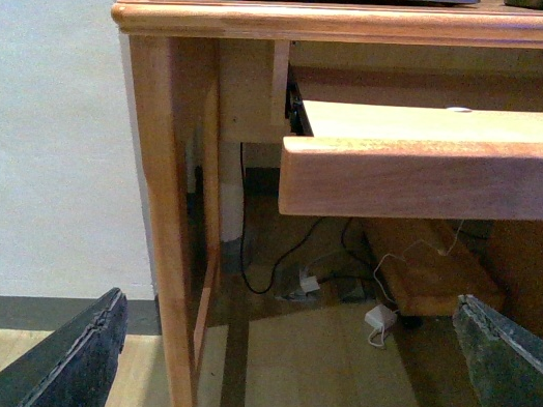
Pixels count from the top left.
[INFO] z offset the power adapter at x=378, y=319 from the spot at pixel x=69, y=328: 95 centimeters
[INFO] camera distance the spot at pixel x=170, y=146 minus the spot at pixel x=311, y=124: 9 centimeters
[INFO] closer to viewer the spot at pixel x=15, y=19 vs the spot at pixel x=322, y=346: The spot at pixel x=15, y=19
